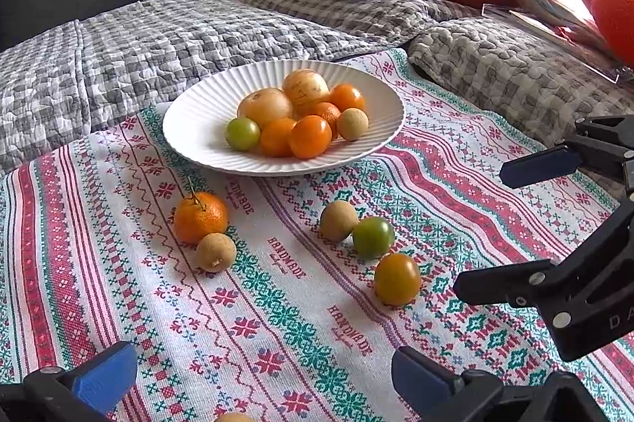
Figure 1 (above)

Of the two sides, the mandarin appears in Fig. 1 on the left.
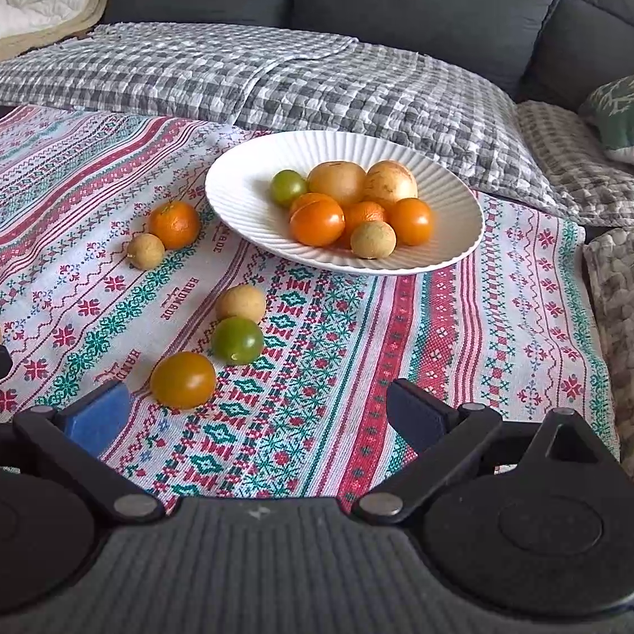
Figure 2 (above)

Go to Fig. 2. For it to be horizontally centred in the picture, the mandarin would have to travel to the right.
